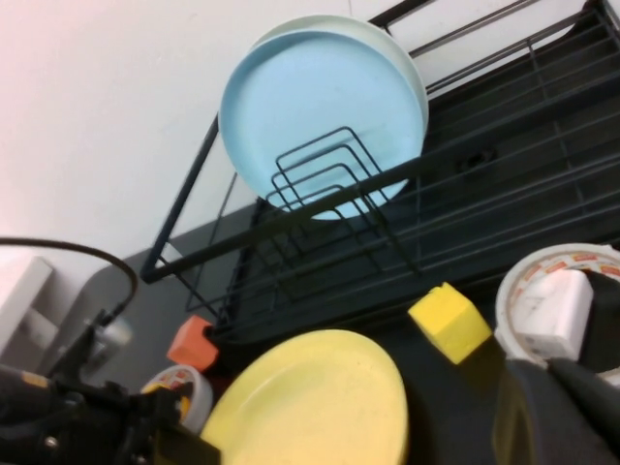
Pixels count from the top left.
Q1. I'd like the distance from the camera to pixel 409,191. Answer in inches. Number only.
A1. 22.7

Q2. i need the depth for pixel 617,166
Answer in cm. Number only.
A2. 45.9

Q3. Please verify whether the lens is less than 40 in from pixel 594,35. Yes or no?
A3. Yes

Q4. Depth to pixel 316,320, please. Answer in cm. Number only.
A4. 51.5

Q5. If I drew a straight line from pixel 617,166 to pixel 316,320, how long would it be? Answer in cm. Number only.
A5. 27.1

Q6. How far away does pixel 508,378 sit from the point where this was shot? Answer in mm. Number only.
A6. 110

